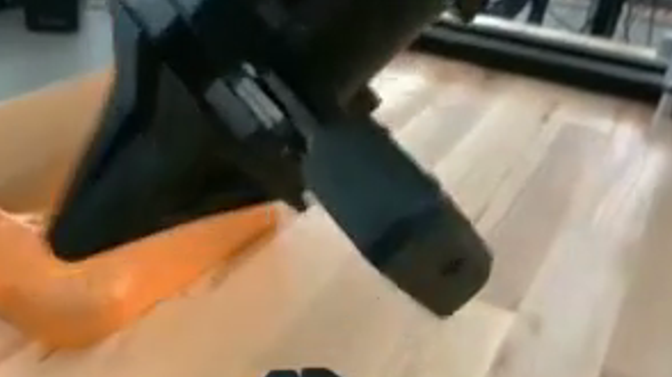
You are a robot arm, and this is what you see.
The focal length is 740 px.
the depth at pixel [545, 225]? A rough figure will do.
~0.47 m
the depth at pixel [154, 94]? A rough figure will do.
~0.21 m
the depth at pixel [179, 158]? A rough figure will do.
~0.21 m
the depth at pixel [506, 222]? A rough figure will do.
~0.47 m
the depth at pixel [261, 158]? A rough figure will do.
~0.20 m
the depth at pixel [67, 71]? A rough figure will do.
~3.05 m
